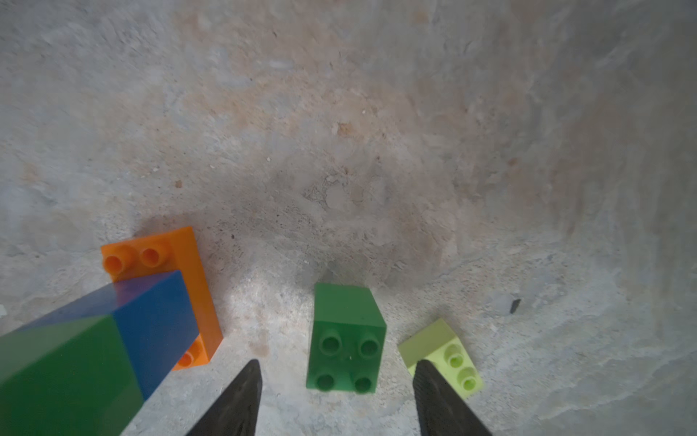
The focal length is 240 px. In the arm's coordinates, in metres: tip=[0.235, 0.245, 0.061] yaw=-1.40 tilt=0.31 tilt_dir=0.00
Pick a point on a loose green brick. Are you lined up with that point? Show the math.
Loose green brick: at (345, 340)
Where the gripper would land: (339, 353)
Error right in the image ≈ 0.002 m
Error up in the image ≈ 0.006 m
Image right, in the arm's axes = (cos(yaw), sin(yaw)) = (cos(-1.40), sin(-1.40)) = (0.170, -0.985)
Image up, in the arm's axes = (-sin(yaw), cos(yaw)) = (0.985, 0.170)
Move = error right × image right + error up × image up = 0.002 × (0.170, -0.985) + 0.006 × (0.985, 0.170) = (0.006, -0.001) m
Target = tip + move = (0.235, 0.245) + (0.006, -0.001) = (0.241, 0.244) m
Distance to move = √(0.006² + (-0.001)²) = 0.006 m
Lined up (within 0.02 m)? 0.006 < 0.02, so yes
